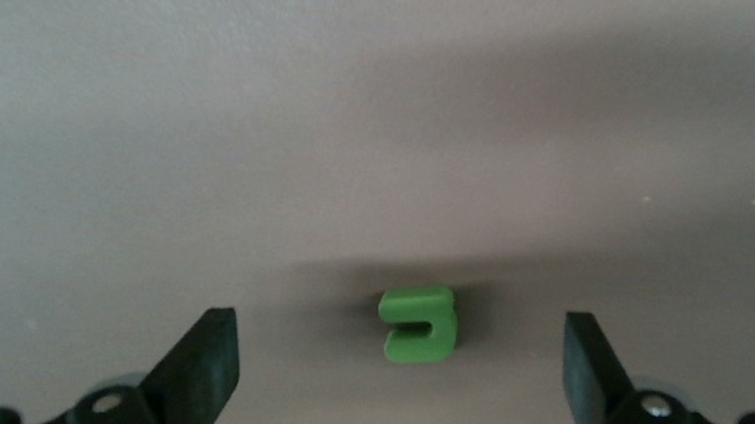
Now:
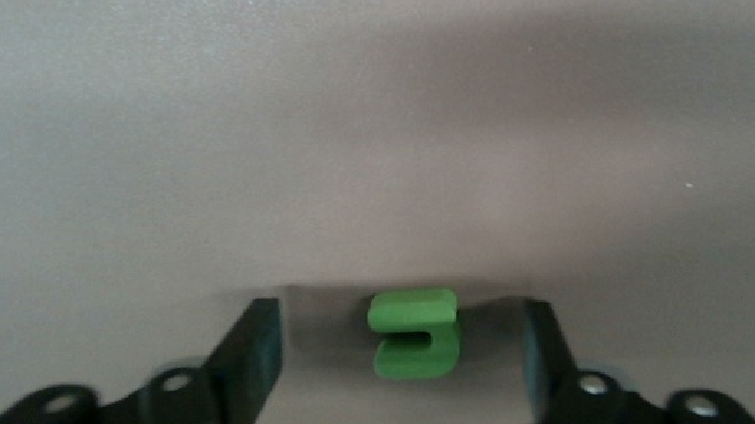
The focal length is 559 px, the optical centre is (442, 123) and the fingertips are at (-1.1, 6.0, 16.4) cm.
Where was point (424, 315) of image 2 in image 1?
[427, 308]
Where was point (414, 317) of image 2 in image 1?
[418, 310]
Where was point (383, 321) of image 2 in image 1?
[391, 313]
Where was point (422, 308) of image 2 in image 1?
[425, 302]
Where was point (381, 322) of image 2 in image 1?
[390, 314]
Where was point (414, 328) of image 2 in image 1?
[418, 319]
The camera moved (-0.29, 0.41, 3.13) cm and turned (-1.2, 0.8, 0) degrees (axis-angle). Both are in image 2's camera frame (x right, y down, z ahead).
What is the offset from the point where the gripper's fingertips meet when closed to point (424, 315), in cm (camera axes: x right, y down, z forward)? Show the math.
In image 1: (427, 308)
Lens distortion: small
With the camera's turn undone = (427, 308) rotated by (1.2, -0.8, 0) degrees = (419, 295)
Disparity in y = 295 - 315 = -20 px
Pixels from centre = 295 - 123 = 172 px
Depth = (focal length * move down - pixels from centre * move ahead) / disparity = (559 * 0.41 - 172 * 3.13) / (-20) = (229.19 - 538.36) / (-20) = -309.17 / (-20) = 15.5 cm
Right of the camera = (x - centre x) * depth / focal length = (424 - 442) * 15.5 / 559 = -0.5 cm
Down from the camera = (y - centre y) * depth / focal length = (315 - 123) * 15.5 / 559 = 5.3 cm
From the fingertips = (right, down, depth) - fingertips = (-0.5, 5.3, 15.5) - (-1.1, 6.0, 16.4) = (0.6, -0.7, -0.9) cm
Would the fingertips close on that exact spot? yes
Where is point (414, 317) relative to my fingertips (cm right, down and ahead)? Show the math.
In image 1: (418, 310)
Lens distortion: small
With the camera's turn undone = (418, 310) rotated by (1.2, -0.8, 0) degrees = (410, 297)
Disparity in y = 297 - 317 = -20 px
Pixels from centre = 297 - 123 = 174 px
Depth = (focal length * move down - pixels from centre * move ahead) / disparity = (559 * 0.41 - 174 * 3.13) / (-20) = (229.19 - 544.62) / (-20) = -315.43 / (-20) = 15.8 cm
Right of the camera = (x - centre x) * depth / focal length = (414 - 442) * 15.8 / 559 = -0.8 cm
Down from the camera = (y - centre y) * depth / focal length = (317 - 123) * 15.8 / 559 = 5.5 cm
From the fingertips = (right, down, depth) - fingertips = (-0.8, 5.5, 15.8) - (-1.1, 6.0, 16.4) = (0.3, -0.5, -0.6) cm
Would the fingertips close on that exact spot? yes
